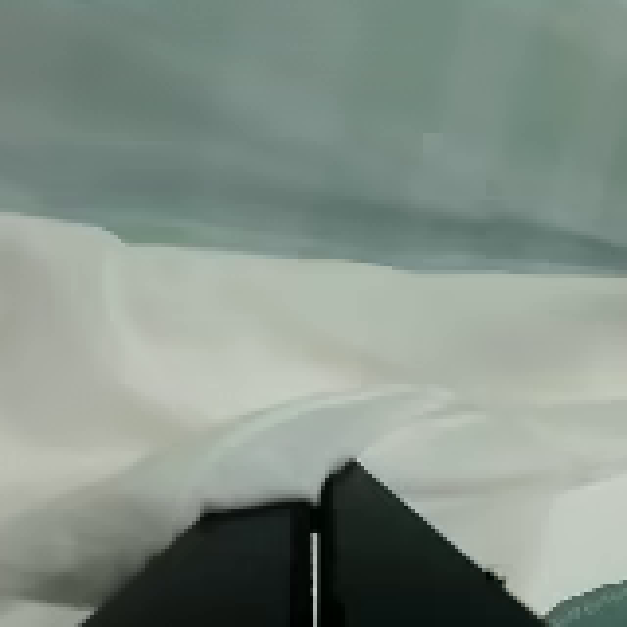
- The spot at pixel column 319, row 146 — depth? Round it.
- 25 centimeters
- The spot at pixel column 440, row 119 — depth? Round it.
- 28 centimeters
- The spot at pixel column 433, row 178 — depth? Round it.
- 29 centimeters
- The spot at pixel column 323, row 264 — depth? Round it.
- 27 centimeters
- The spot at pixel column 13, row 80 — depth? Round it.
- 19 centimeters
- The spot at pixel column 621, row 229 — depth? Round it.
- 38 centimeters
